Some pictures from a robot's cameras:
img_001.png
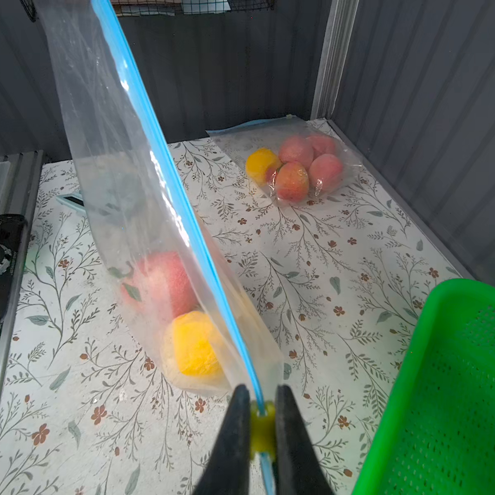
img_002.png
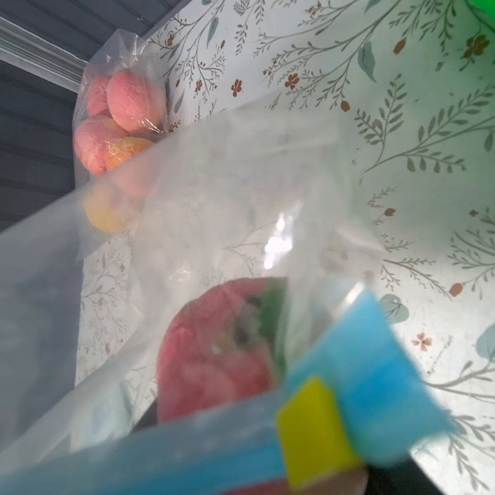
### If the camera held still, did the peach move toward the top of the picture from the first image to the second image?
Yes

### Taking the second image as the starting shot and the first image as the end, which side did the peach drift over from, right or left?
Left

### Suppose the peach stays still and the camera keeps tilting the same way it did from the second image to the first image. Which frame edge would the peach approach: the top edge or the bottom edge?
The bottom edge

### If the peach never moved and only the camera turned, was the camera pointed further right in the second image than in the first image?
Yes

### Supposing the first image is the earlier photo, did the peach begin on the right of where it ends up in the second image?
Yes

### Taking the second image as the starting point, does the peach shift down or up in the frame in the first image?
Down

